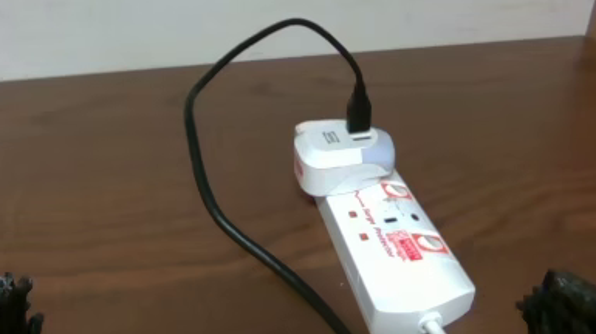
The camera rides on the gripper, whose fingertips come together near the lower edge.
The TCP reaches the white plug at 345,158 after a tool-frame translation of 5 centimeters right, 8 centimeters down and 23 centimeters forward.
